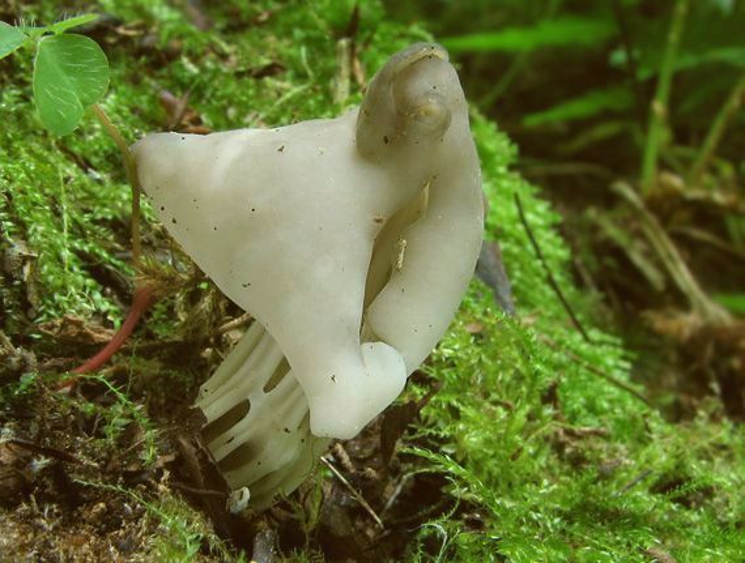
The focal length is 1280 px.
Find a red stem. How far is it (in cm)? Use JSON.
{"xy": [123, 332], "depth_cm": 16.4}
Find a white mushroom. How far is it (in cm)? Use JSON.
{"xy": [326, 260], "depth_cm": 13.9}
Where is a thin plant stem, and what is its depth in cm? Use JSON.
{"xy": [130, 176], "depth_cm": 15.5}
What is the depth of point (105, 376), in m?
0.169
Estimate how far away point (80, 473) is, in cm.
15.5
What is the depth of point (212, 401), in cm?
16.4
